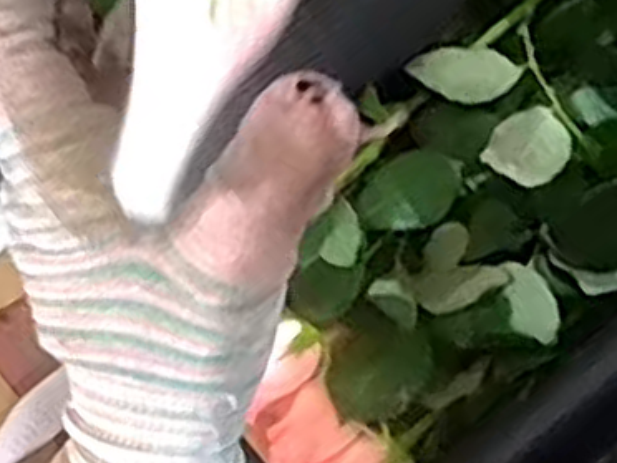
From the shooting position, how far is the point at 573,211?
48.8cm

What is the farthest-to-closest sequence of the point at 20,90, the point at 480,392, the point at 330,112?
the point at 480,392 → the point at 20,90 → the point at 330,112

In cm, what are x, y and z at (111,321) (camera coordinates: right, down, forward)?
(-4.5, 2.1, 24.4)

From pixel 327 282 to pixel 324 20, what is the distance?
0.415 ft

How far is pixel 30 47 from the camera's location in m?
0.244

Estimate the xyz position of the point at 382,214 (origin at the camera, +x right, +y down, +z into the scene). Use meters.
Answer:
(0.032, -0.007, 0.473)

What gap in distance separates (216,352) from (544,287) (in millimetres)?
262

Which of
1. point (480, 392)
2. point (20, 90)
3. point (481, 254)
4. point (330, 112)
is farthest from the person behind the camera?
point (481, 254)

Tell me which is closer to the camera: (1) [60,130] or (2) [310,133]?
(2) [310,133]

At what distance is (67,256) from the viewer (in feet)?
0.801

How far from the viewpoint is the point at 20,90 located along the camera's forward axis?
0.242 meters

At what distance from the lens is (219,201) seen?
0.230 meters

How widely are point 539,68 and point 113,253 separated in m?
0.304

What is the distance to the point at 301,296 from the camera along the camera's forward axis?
47.3 cm

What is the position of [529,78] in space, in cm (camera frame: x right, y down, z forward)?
(9.8, -6.8, 48.9)

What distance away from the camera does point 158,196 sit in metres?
0.228

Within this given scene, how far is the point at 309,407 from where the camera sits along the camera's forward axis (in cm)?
46.6

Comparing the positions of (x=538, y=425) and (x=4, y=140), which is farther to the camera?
(x=538, y=425)

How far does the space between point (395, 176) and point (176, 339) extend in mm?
251

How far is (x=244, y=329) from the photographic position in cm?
24.4

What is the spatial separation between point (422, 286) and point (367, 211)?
1.69 inches

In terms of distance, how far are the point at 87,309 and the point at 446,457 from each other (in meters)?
0.247
